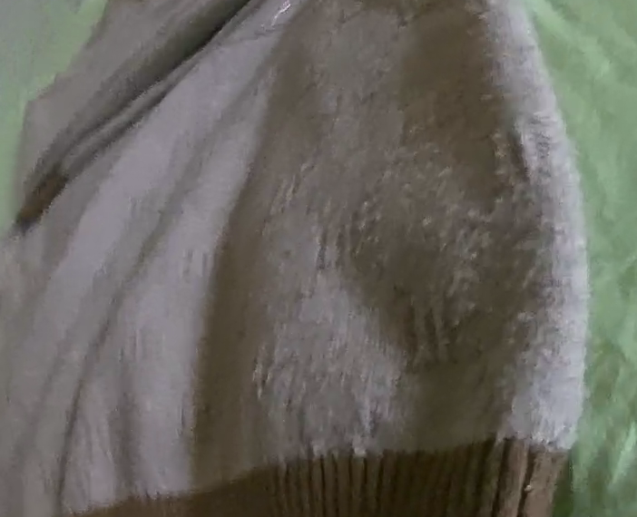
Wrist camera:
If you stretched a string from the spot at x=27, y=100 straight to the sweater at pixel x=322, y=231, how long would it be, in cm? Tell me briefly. I'd say 58.6 cm.
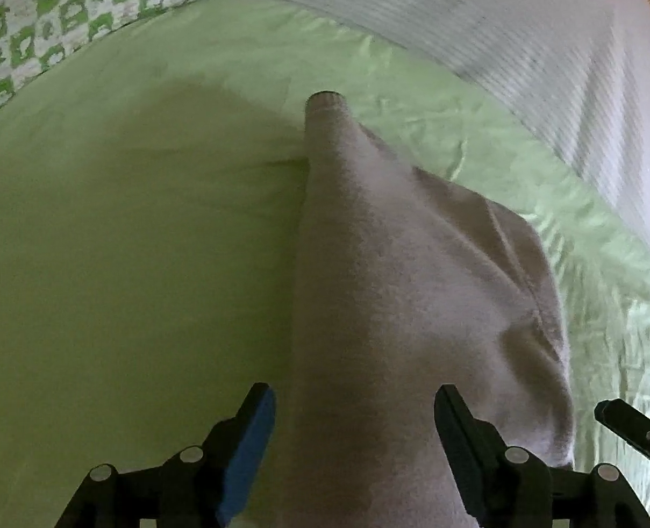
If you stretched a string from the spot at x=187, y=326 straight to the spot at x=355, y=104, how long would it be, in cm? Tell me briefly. I'd say 28.8 cm.
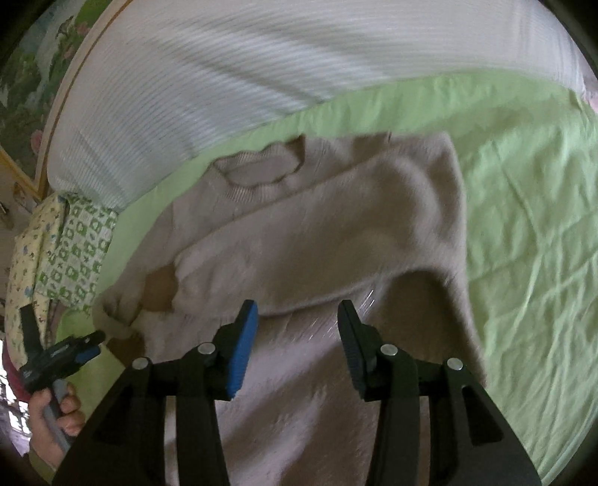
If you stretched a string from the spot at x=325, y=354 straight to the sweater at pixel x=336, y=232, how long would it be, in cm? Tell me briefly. I'd say 11.8 cm.
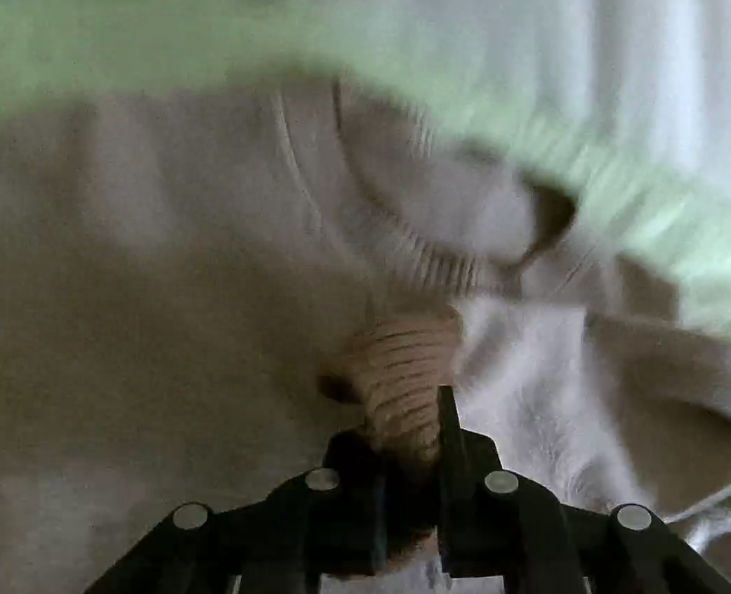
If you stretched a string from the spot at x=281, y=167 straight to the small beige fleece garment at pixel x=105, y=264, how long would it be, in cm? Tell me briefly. I'd say 9.8 cm.
